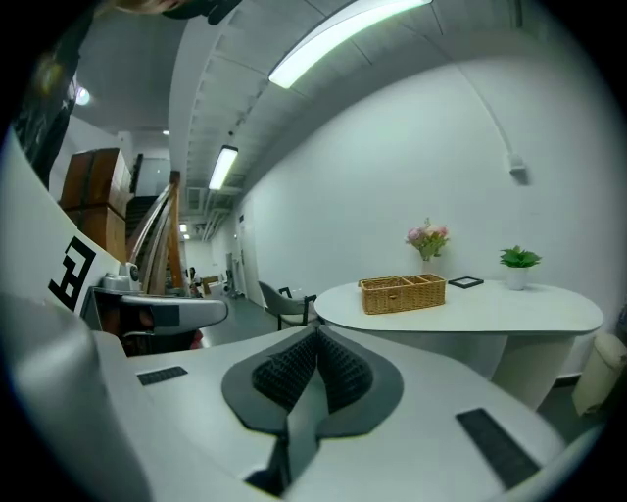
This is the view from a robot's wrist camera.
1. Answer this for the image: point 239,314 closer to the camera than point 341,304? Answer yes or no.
no
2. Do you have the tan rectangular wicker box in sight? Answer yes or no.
yes
